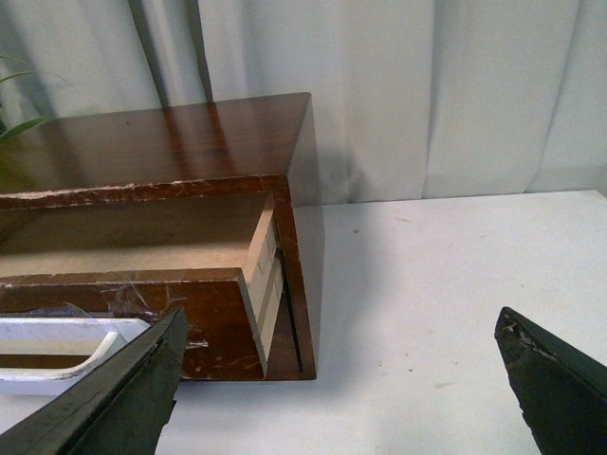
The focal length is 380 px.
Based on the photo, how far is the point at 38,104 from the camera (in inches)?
23.25

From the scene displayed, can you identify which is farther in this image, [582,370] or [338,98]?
[338,98]

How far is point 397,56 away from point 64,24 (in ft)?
1.480

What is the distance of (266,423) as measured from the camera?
33.2cm

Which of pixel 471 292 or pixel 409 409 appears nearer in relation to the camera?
pixel 409 409

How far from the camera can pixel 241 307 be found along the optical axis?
7.81 inches

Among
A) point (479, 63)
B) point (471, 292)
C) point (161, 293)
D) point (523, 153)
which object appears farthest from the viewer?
point (523, 153)

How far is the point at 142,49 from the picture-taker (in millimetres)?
526

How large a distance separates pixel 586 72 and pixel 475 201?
0.224 metres

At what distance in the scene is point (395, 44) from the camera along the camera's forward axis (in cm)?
48.3

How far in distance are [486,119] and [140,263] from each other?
19.32 inches

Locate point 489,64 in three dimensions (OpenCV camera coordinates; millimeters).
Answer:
(245, -220, 493)

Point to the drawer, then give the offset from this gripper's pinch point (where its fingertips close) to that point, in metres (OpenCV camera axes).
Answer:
[223,314], offset (-0.051, 0.021, 0.101)

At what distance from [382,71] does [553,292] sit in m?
0.347

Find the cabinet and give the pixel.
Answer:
(191, 137)

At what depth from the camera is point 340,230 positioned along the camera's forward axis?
1.952 feet

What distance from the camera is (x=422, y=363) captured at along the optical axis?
14.55 inches

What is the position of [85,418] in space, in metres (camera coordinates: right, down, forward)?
(-0.036, 0.031, 0.062)

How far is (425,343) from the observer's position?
39.0 cm
